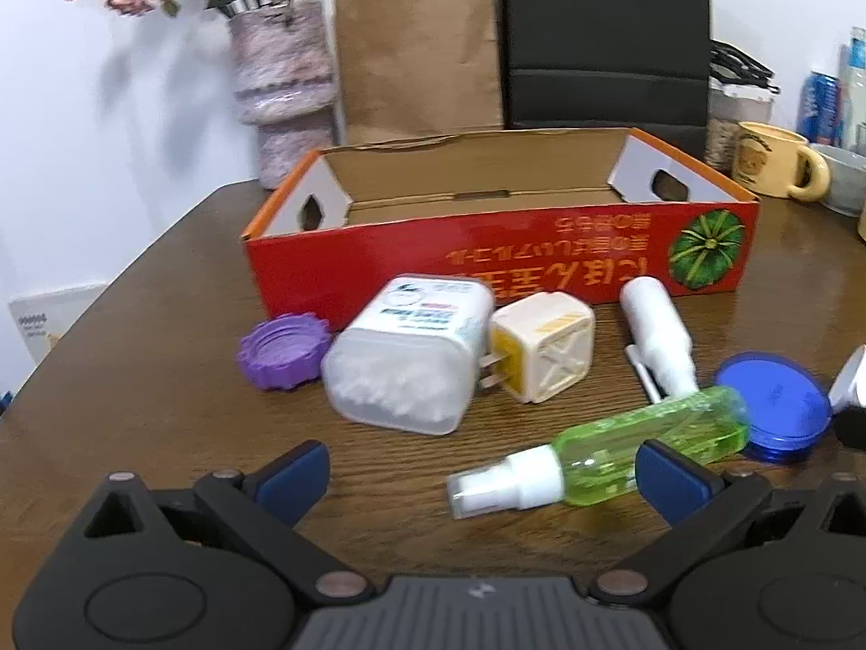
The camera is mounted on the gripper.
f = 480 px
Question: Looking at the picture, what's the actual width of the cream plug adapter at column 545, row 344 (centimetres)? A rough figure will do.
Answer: Approximately 5 cm.

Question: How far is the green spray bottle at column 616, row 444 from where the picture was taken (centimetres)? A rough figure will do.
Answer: Approximately 18 cm.

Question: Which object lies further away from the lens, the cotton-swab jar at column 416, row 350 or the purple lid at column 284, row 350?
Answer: The purple lid.

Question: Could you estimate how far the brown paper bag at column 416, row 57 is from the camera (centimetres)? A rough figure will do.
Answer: Approximately 53 cm.

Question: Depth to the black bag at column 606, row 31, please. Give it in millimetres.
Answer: Approximately 479 mm.

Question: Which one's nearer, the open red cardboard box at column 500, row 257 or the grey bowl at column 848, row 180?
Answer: The open red cardboard box.

